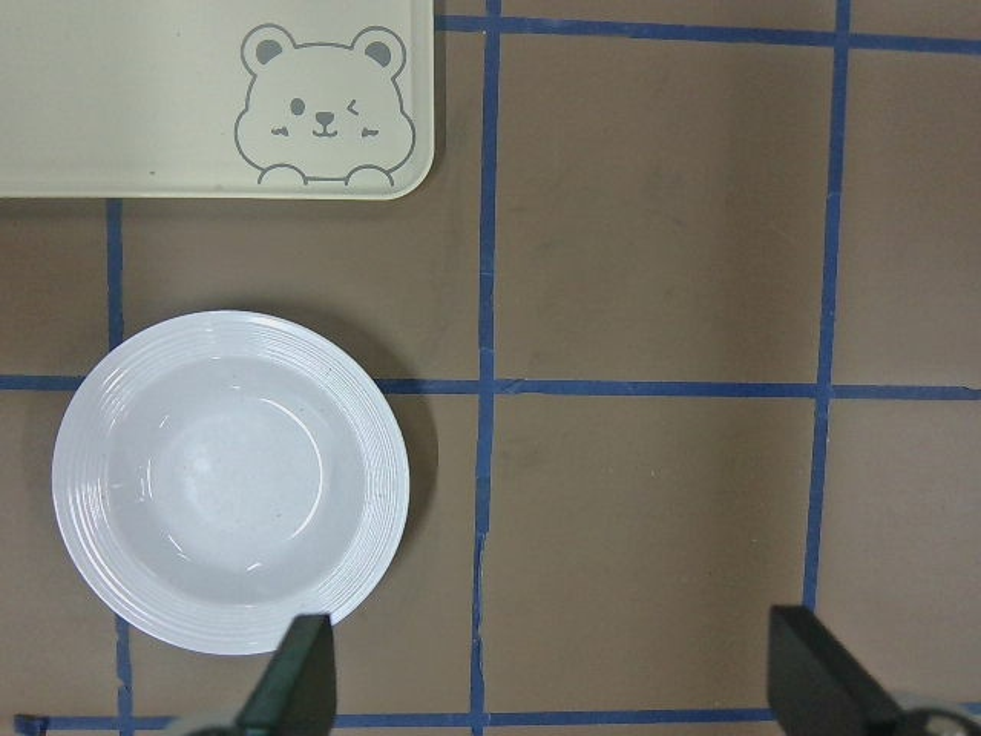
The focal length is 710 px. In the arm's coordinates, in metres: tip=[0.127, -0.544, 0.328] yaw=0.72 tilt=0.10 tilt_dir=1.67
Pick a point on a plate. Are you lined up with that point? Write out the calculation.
Plate: pixel (230, 471)
Where the gripper would land: (484, 438)
Error right in the picture: about -0.170 m
Error up in the picture: about -0.017 m
Picture right, in the arm's axes = (cos(yaw), sin(yaw)) = (cos(0.72), sin(0.72)) = (0.752, 0.659)
Picture up, in the arm's axes = (-sin(yaw), cos(yaw)) = (-0.659, 0.752)
Move = error right * picture right + error up * picture up = -0.170 * (0.752, 0.659) + (-0.017) * (-0.659, 0.752) = (-0.117, -0.125) m
Goal = tip + move = (0.127, -0.544) + (-0.117, -0.125) = (0.010, -0.669) m
Distance to move = sqrt((-0.117)^2 + (-0.125)^2) = 0.171 m
Lined up (within 0.02 m)? 0.171 >= 0.02, so no
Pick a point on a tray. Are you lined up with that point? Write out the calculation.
Tray: pixel (134, 98)
Where the gripper would land: (484, 438)
Error right in the picture: about -0.221 m
Error up in the picture: about 0.227 m
Picture right, in the arm's axes = (cos(yaw), sin(yaw)) = (cos(0.72), sin(0.72)) = (0.752, 0.659)
Picture up, in the arm's axes = (-sin(yaw), cos(yaw)) = (-0.659, 0.752)
Move = error right * picture right + error up * picture up = -0.221 * (0.752, 0.659) + 0.227 * (-0.659, 0.752) = (-0.316, 0.025) m
Goal = tip + move = (0.127, -0.544) + (-0.316, 0.025) = (-0.189, -0.519) m
Distance to move = sqrt((-0.316)^2 + 0.025^2) = 0.317 m
Lined up (within 0.02 m)? 0.317 >= 0.02, so no
